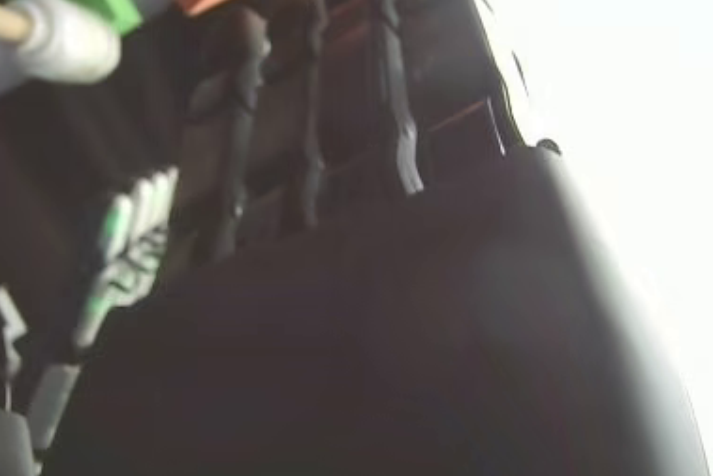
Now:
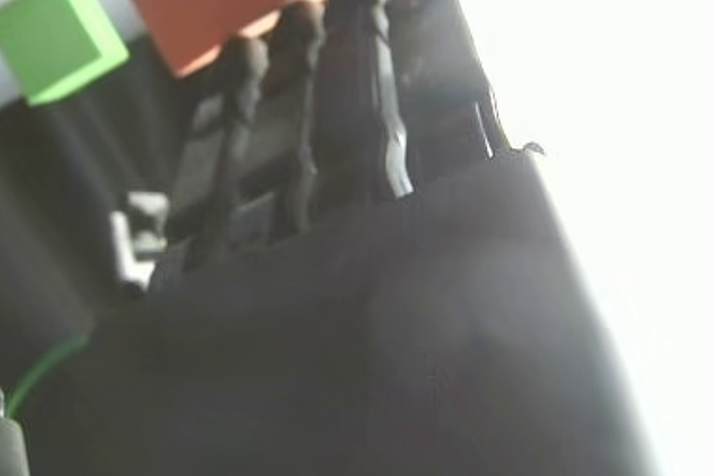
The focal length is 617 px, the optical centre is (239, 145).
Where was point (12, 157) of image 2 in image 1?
[26, 138]
